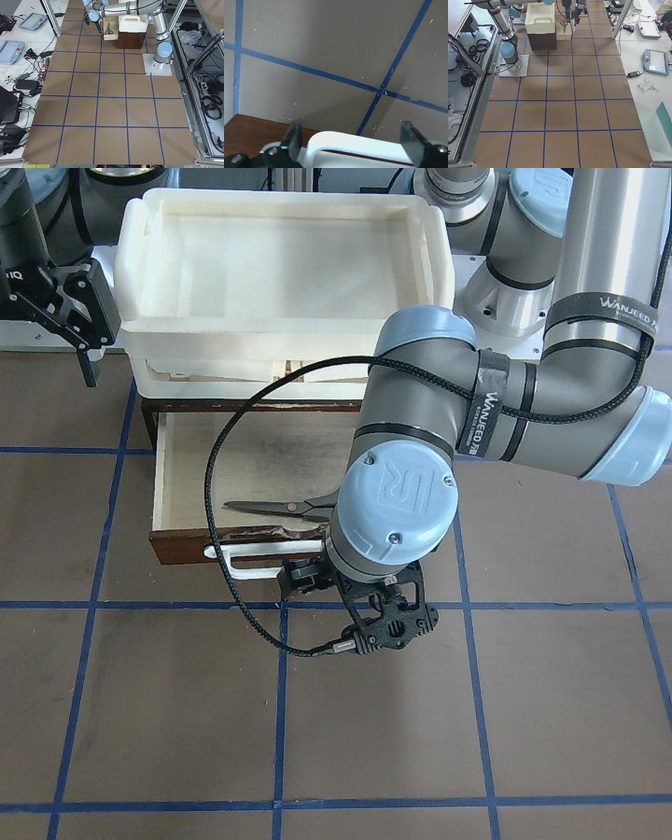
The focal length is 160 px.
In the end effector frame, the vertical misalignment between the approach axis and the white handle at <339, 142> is 1.5 centimeters down.
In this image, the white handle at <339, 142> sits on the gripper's left.
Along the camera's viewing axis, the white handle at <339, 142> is 15.4 centimeters out.
